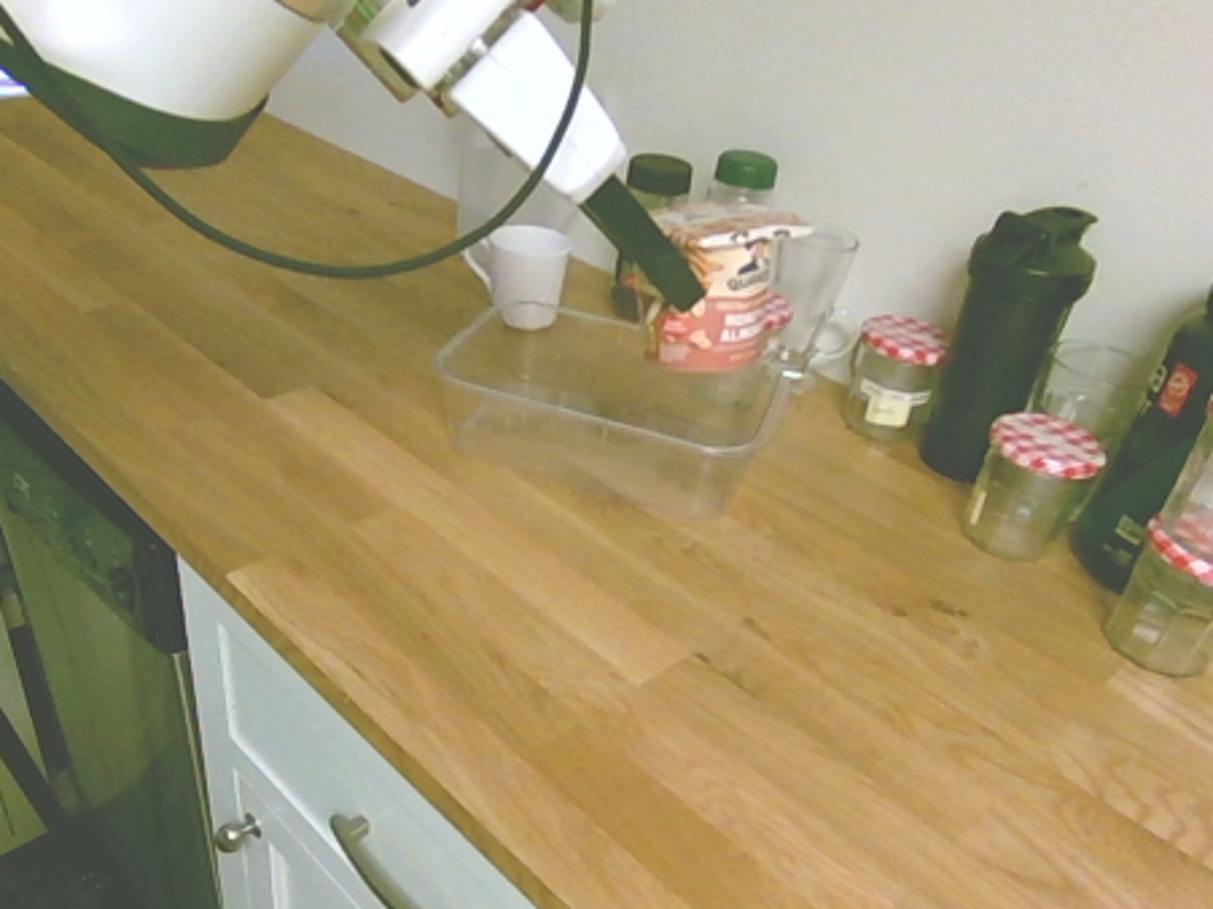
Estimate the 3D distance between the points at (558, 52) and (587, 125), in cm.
3.2
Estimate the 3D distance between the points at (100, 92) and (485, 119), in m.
0.16
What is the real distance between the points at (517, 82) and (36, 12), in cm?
19.0
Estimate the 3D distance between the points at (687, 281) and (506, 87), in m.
0.16
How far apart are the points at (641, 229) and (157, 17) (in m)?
0.25
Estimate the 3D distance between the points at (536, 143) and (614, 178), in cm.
7.3
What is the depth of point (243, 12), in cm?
40.8
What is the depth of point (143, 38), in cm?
40.9
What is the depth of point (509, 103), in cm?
46.0
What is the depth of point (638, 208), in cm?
54.1
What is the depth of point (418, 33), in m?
0.46
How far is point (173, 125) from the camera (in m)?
0.43
